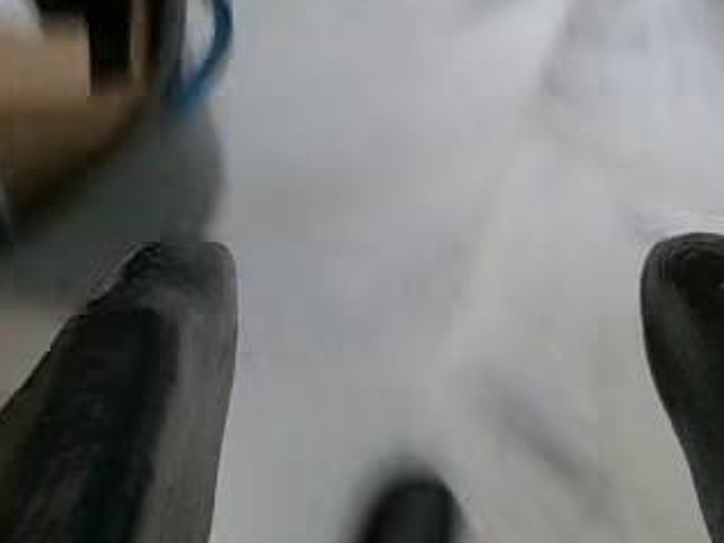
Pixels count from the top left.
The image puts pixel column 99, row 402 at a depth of 0.06 metres.
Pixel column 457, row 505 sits 0.66 metres from the camera.
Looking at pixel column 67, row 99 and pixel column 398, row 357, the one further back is pixel column 398, row 357.
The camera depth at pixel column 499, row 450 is 0.68 metres.
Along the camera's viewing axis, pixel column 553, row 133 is 0.72 metres out.
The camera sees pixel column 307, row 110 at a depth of 0.72 metres.
